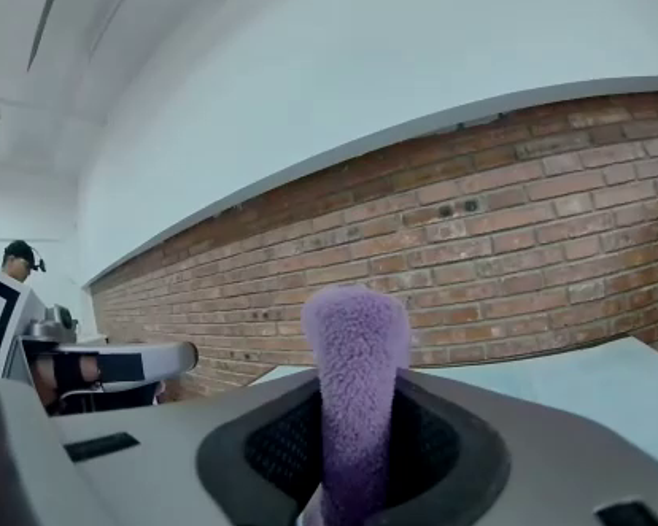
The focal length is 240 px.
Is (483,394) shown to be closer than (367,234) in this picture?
Yes

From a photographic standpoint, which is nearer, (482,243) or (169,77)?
(482,243)

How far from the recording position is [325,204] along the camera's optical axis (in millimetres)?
792

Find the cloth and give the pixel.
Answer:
(352, 379)

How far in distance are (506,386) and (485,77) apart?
2.425 feet

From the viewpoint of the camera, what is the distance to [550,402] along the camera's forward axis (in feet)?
1.024

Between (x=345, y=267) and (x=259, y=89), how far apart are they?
0.706 m

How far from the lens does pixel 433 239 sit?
63.1 cm

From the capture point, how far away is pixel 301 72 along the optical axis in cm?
65.4

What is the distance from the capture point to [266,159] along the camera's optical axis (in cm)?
73.1

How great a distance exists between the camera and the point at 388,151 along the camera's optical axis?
0.676 m

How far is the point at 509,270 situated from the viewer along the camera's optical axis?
0.531m

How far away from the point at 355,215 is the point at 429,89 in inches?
16.47

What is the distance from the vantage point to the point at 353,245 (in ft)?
2.465

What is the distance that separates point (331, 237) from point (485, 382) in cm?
60.9

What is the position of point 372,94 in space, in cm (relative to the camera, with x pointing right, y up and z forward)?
(10.7, 45.2, 55.0)

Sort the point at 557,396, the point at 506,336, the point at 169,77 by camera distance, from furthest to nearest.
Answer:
1. the point at 169,77
2. the point at 506,336
3. the point at 557,396

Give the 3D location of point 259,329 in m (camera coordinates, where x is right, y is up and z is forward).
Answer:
(-0.286, -0.274, 0.972)
